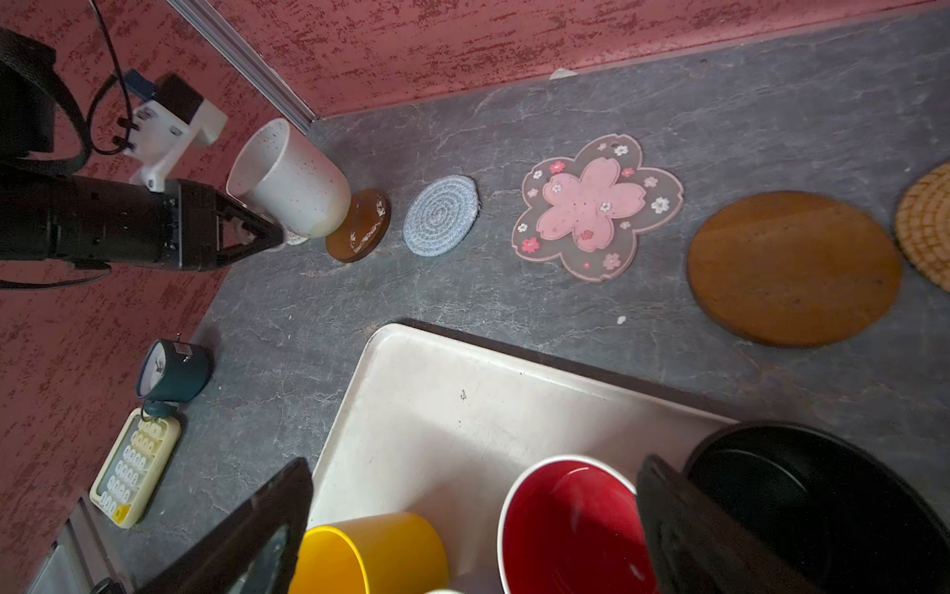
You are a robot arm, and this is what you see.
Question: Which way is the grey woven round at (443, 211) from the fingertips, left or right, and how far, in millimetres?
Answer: Should be 34 millimeters to the left.

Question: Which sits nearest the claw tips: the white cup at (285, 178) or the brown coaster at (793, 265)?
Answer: The brown coaster is closer.

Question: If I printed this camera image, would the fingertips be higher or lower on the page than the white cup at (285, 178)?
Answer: In the camera image, the fingertips appear lower than the white cup at (285, 178).

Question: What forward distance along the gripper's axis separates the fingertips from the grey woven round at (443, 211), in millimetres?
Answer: Something like 344 millimeters.

